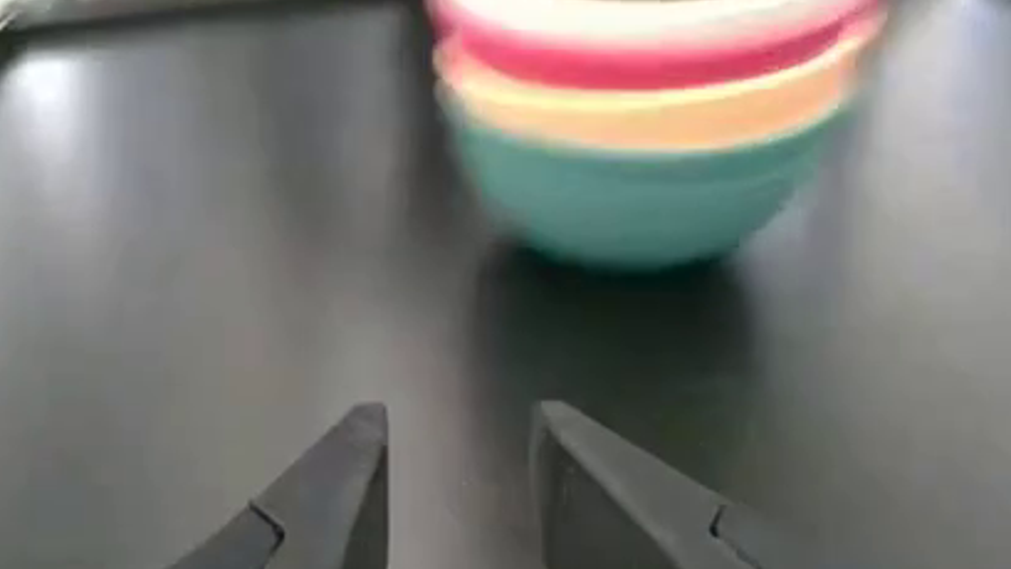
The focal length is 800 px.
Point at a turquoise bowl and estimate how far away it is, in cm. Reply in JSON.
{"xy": [611, 209], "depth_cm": 28.5}
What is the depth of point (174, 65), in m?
0.58
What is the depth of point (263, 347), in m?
0.31
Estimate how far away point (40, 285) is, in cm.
36.4
